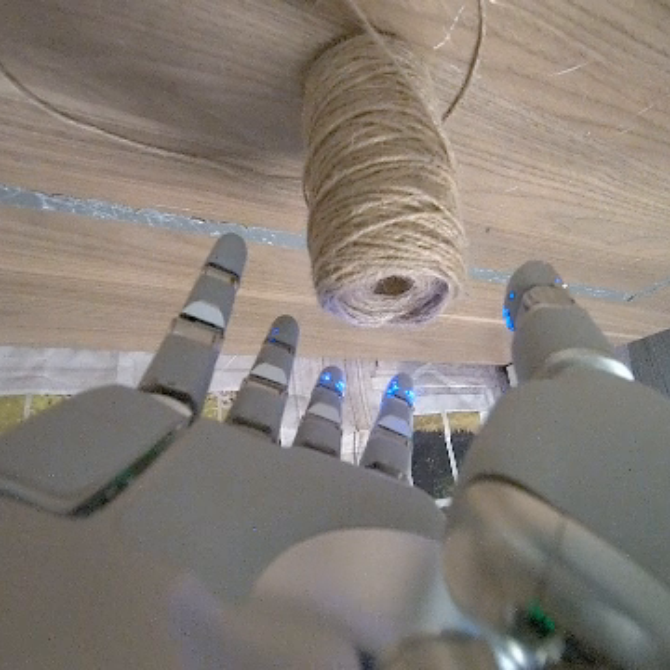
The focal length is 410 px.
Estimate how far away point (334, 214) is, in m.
0.160
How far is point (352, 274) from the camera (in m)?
0.160
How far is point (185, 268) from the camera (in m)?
0.342
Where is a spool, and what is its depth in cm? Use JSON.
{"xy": [384, 177], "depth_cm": 15.7}
